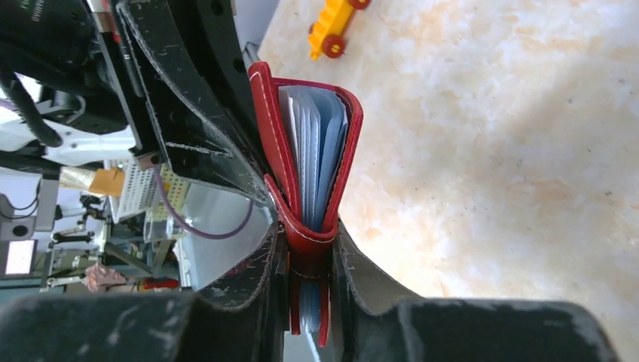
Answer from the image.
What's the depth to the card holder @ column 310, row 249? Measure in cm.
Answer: 11.6 centimeters
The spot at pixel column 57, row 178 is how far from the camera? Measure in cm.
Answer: 67.3 centimeters
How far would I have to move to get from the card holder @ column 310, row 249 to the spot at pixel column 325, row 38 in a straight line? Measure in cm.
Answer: 35.7 centimeters
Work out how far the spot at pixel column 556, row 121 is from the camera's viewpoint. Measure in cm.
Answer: 21.7 centimeters
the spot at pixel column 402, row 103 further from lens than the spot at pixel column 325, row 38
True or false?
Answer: False
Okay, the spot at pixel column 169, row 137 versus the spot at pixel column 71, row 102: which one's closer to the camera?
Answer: The spot at pixel column 169, row 137
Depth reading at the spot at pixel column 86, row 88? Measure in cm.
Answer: 24.2 centimeters
